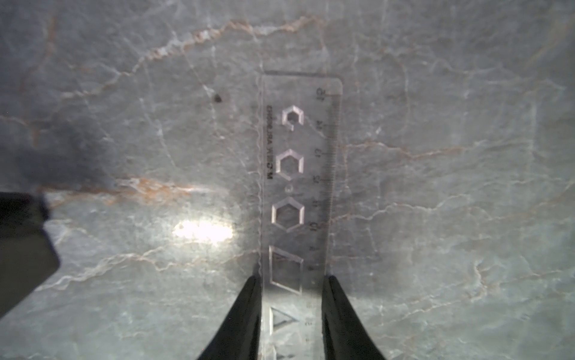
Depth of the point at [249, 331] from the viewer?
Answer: 3.1 inches
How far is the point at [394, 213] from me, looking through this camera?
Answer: 3.6 inches
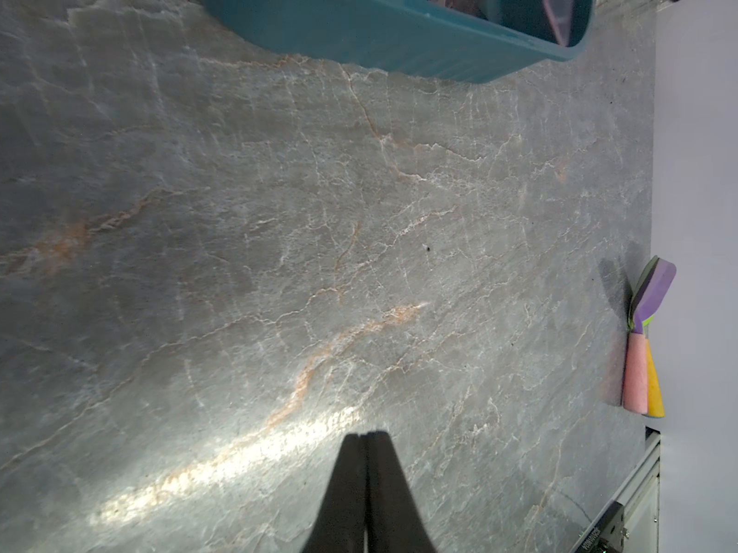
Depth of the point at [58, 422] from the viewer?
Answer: 4.3 inches
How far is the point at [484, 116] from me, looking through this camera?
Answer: 9.6 inches
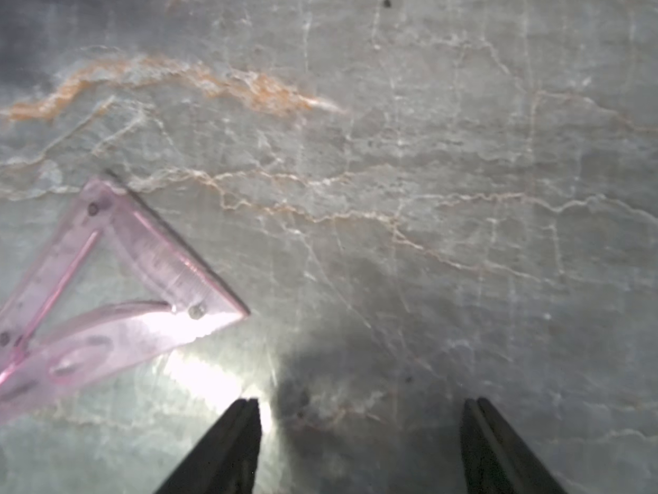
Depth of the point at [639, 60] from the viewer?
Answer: 3.6 inches
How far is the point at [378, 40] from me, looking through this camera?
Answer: 4.2 inches
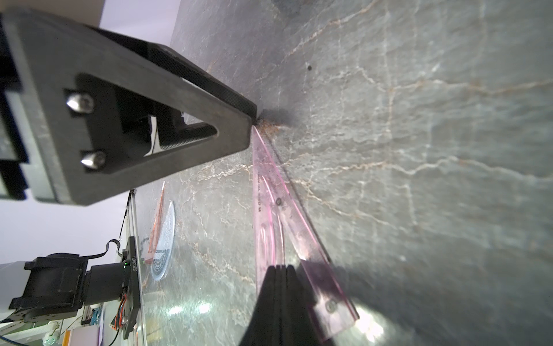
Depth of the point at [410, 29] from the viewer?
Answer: 3.1 inches
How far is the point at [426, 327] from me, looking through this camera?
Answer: 2.4 inches
